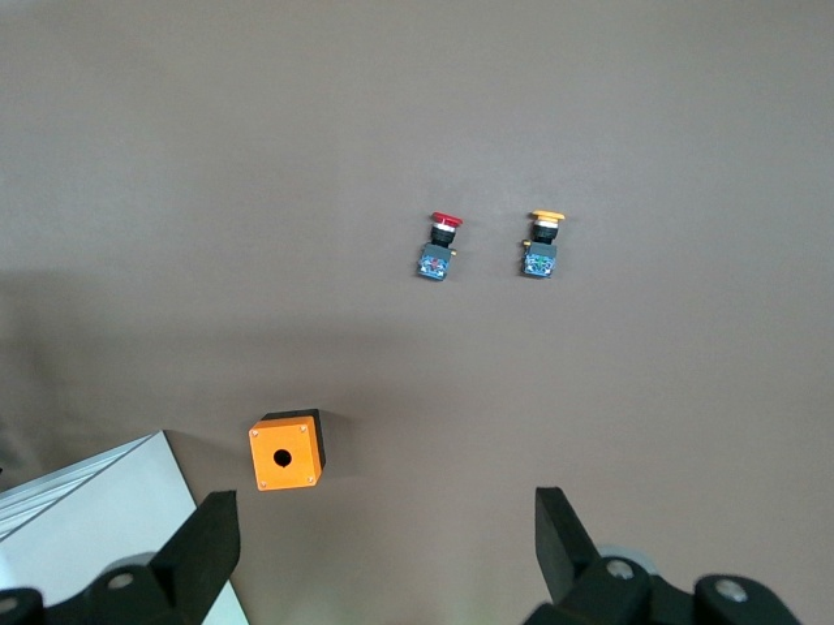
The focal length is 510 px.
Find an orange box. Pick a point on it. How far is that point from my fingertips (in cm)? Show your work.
Where the fingertips would meet: pixel (386, 498), depth ≈ 16.4 cm
Orange box: pixel (288, 448), depth ≈ 59.9 cm
Forward = object depth - fingertip depth = 59.9 - 16.4 = 43.5 cm
Right of the fingertips ≈ -14.6 cm
Down from the fingertips ≈ 10.0 cm
Straight-line distance = sqrt(forward^2 + right^2 + down^2) = sqrt(43.5^2 + (-14.6)^2 + 10.0^2) = 47.0 cm
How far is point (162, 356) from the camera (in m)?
0.654
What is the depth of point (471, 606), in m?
0.694
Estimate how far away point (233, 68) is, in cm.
60.3
